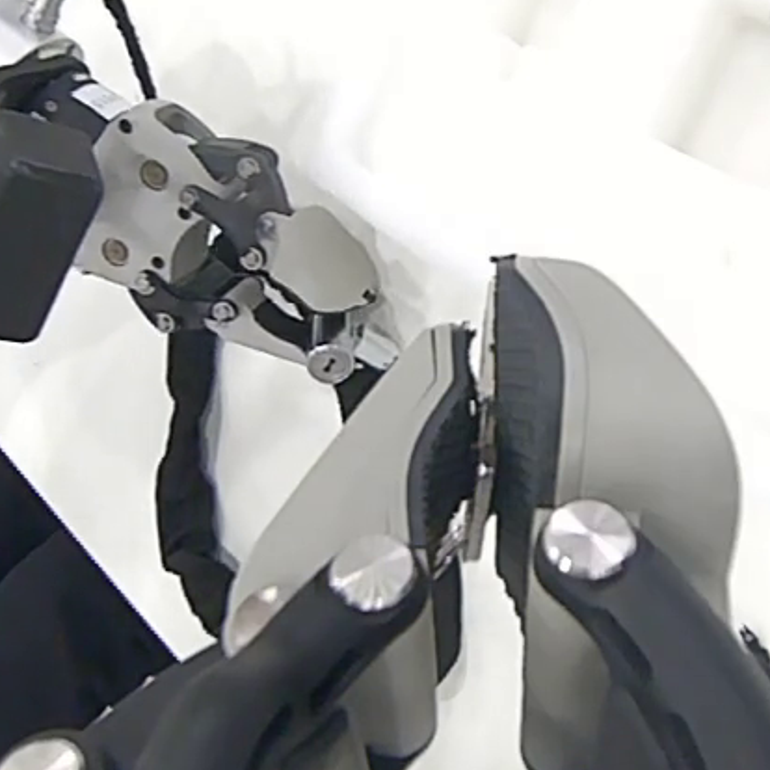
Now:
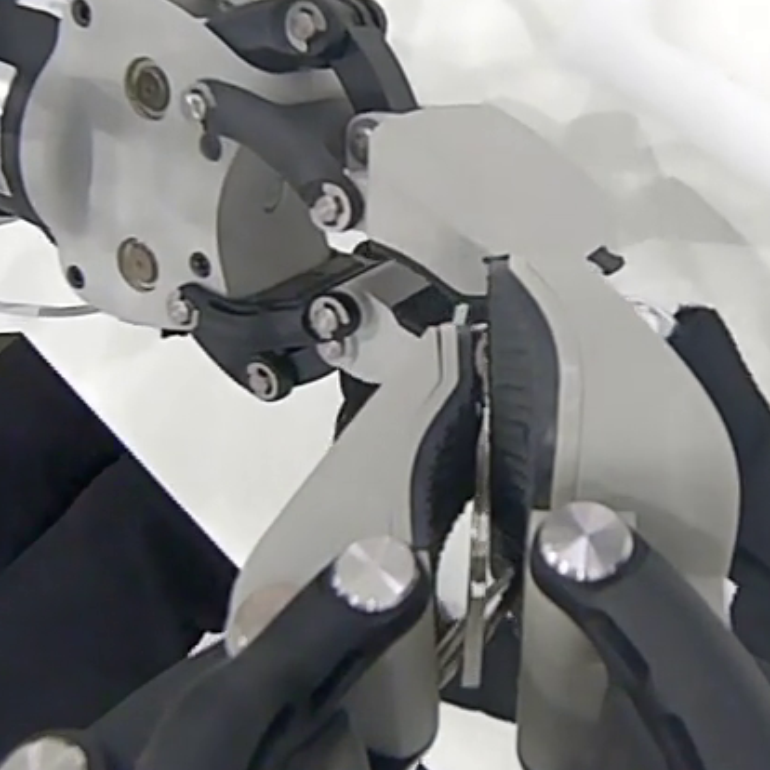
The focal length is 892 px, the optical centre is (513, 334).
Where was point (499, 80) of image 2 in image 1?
[308, 204]
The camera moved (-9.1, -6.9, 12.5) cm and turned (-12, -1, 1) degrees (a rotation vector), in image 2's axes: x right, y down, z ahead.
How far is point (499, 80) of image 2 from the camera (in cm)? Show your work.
Match in image 1: (308, 204)
Lens distortion: small
Without the rotation = (308, 204) rotated by (12, 1, -1) degrees = (310, 9)
Parallax in x = 310 − 499 = -189 px
Pixels from centre = 310 − 513 = -203 px
Depth = (focal length × move right − pixels from centre × move ahead) ÷ parallax = (892 × (-9.1) − (-203) × 12.5) ÷ (-189) = (-8117.2 − (-2537.5)) ÷ (-189) = -5579.7 ÷ (-189) = 29.5 cm
